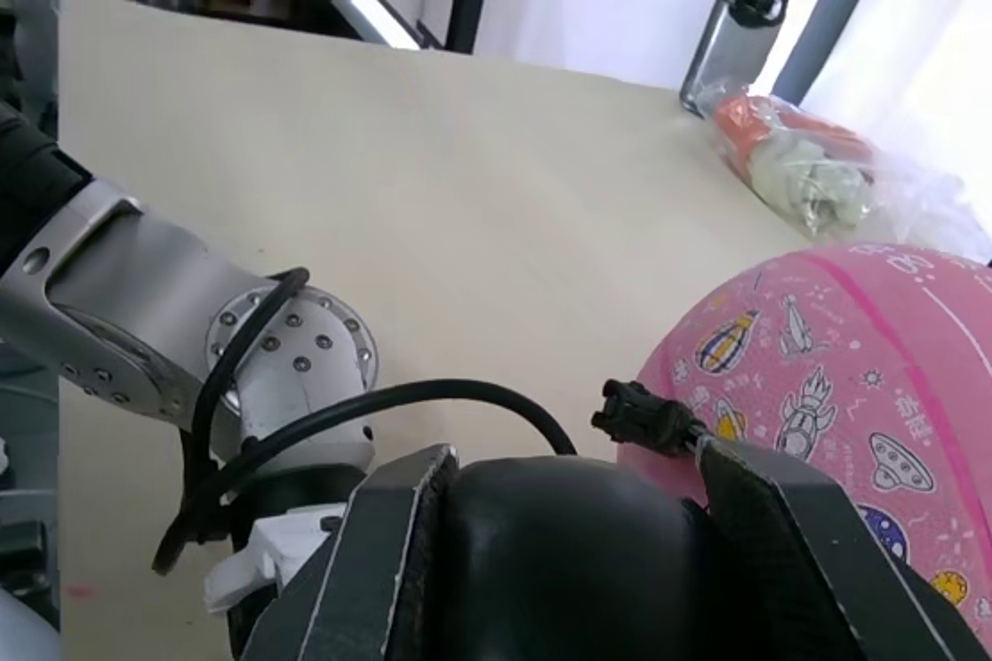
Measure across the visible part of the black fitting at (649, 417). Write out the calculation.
Physical size ≈ 1.8 cm
Edges: (637, 443), (659, 397)
Apparent size = √((659 − 637)² + (443 − 397)²) = 51 px
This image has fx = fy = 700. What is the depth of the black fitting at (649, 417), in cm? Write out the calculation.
Depth = focal length × physical size / apparent size = 700 × 1.8 / 51 = 24.7 cm
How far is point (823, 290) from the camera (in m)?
0.243
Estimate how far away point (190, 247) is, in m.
0.235
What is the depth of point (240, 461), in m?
0.207
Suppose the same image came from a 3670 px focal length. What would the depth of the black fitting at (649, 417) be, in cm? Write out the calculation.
Depth = focal length × physical size / apparent size = 3670 × 1.8 / 51 = 129.5 cm
